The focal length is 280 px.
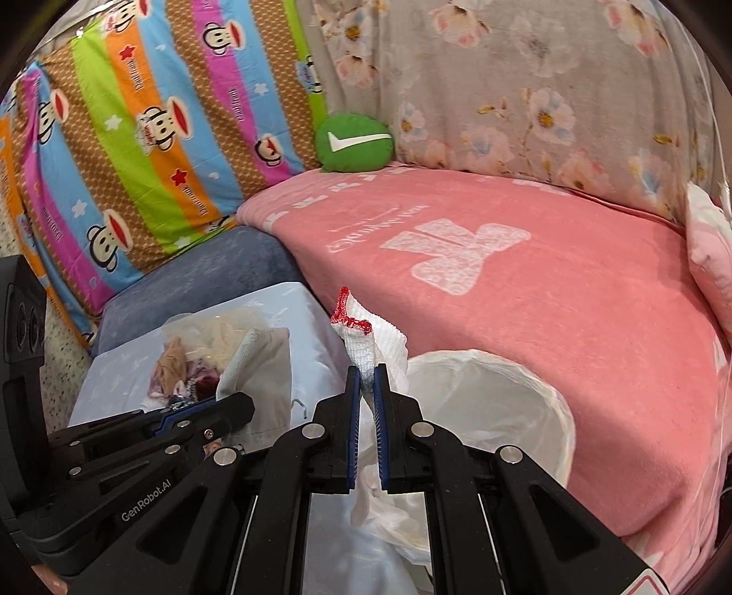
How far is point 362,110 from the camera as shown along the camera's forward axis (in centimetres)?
108.4

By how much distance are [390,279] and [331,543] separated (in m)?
0.38

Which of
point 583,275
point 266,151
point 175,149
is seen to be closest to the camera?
point 583,275

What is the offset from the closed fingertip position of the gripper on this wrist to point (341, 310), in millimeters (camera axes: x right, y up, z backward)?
(-14, 35, -10)

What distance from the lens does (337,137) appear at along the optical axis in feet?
3.57

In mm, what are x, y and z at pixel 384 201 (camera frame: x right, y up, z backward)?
(47, 303, -770)

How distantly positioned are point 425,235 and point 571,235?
1.056 feet

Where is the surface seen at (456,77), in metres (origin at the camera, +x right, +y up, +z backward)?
(0.293, 0.764, -0.672)

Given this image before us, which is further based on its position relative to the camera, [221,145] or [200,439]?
[221,145]

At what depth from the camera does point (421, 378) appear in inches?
14.18

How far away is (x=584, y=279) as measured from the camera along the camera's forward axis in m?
0.37

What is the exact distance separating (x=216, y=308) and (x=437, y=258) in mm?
473

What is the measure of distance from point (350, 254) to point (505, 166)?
0.68 m

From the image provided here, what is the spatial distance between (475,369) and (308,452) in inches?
12.49

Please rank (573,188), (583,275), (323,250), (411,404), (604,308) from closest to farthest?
(411,404), (604,308), (583,275), (323,250), (573,188)

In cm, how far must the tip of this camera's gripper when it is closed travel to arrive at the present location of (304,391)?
26.1

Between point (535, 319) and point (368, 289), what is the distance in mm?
286

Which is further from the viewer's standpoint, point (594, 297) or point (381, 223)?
point (381, 223)

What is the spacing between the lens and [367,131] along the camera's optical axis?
1086 millimetres

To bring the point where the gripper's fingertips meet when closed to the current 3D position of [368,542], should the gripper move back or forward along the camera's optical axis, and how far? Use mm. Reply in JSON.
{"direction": "forward", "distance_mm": 71}

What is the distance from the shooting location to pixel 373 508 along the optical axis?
215 millimetres

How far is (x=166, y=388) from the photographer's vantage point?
323 mm

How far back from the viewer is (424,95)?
2.674 ft

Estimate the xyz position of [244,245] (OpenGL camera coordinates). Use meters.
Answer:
(-0.406, 0.207, -0.854)

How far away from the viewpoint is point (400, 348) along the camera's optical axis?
0.466 feet

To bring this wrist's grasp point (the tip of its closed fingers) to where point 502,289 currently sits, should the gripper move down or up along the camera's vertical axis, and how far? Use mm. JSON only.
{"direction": "up", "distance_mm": 65}
